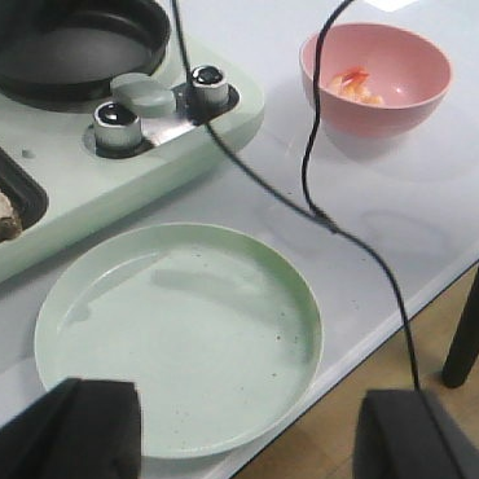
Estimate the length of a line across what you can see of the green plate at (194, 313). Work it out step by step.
Physical size ≈ 18.1 cm
Edges: (76, 261), (291, 408)
Size in the image = √((291 - 76)² + (408 - 261)²) = 260 px
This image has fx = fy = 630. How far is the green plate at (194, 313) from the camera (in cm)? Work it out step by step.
Distance from the camera = focal length · physical size / size in the image = 630 · 18.1 / 260 = 43.9 cm
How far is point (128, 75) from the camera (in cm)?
46.1
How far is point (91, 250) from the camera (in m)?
0.45
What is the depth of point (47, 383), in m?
0.38
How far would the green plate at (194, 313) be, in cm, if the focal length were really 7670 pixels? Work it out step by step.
Distance from the camera = focal length · physical size / size in the image = 7670 · 18.1 / 260 = 534.0 cm
